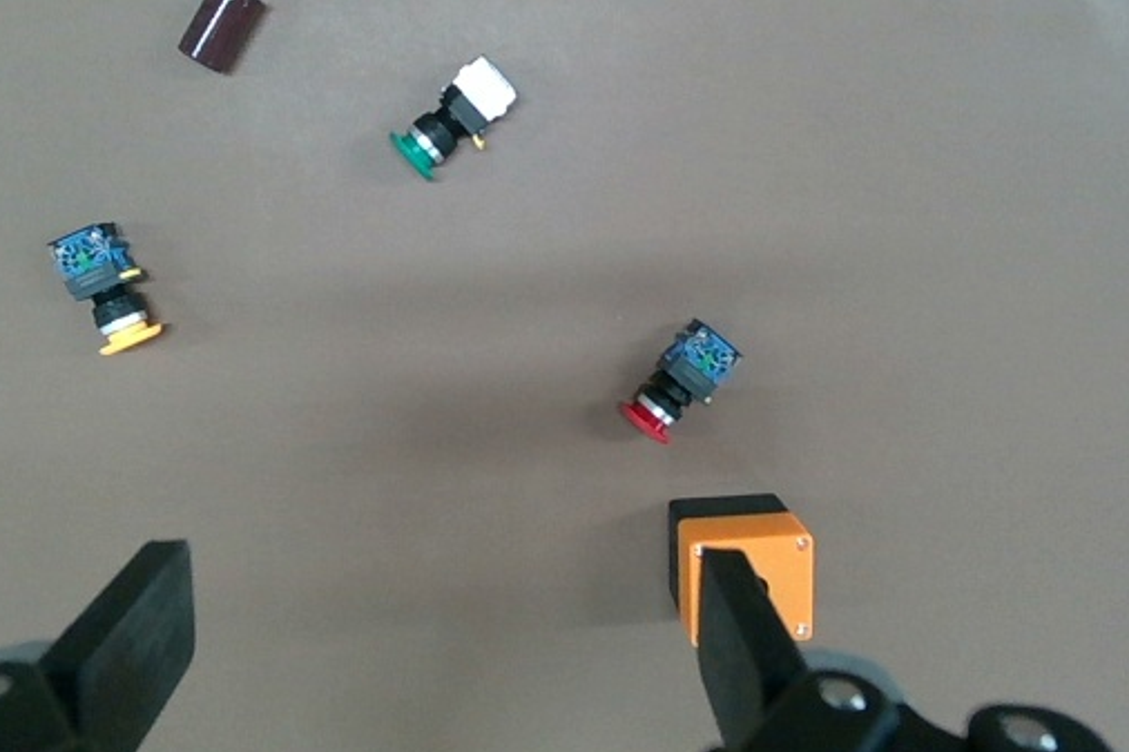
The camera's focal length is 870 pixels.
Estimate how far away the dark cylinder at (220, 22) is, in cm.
48.2
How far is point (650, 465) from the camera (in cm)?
58.4
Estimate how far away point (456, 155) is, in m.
0.551
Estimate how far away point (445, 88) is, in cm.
52.5
